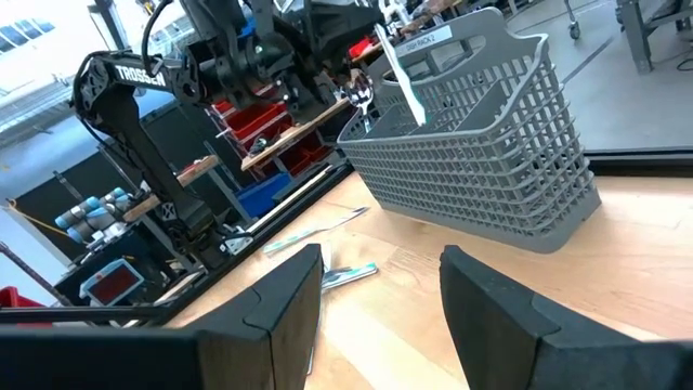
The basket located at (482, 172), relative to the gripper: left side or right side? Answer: right
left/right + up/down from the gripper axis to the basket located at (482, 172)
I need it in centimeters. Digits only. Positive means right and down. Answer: [10.5, 3.1]
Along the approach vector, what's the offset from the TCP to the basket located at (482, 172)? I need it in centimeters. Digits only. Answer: 19.6
